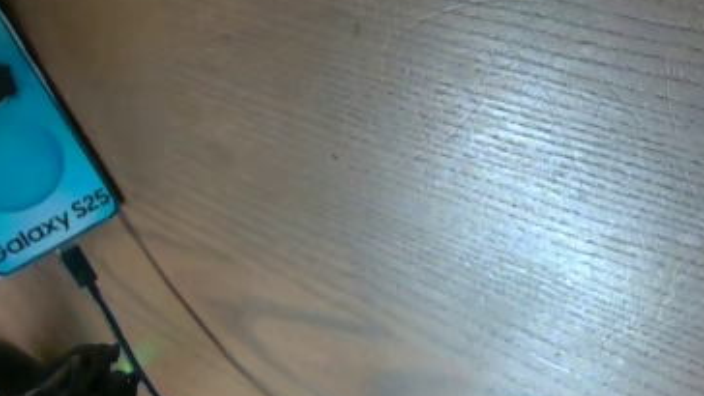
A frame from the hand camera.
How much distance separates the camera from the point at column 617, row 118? The camera is 19.5 cm from the point at column 617, row 118.
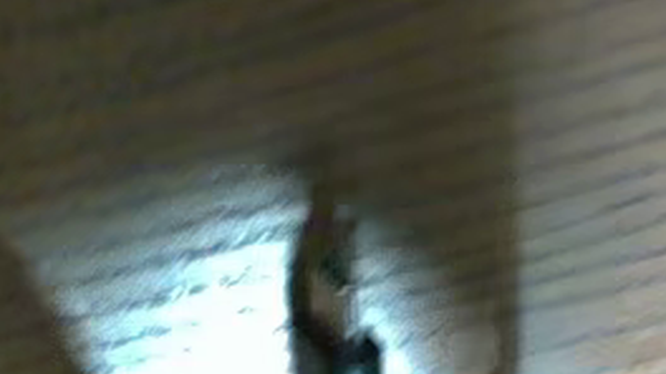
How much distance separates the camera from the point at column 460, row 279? The camera is 8.7 cm from the point at column 460, row 279.
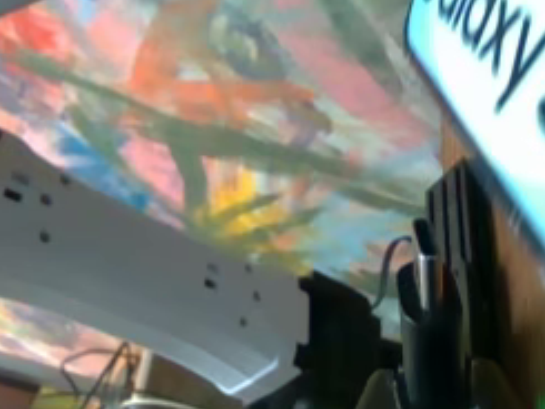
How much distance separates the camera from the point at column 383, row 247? The camera is 143.4 cm from the point at column 383, row 247.
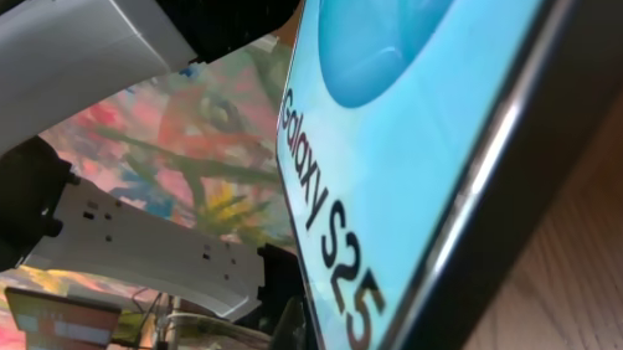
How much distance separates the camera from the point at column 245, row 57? The camera is 88.7 cm from the point at column 245, row 57.
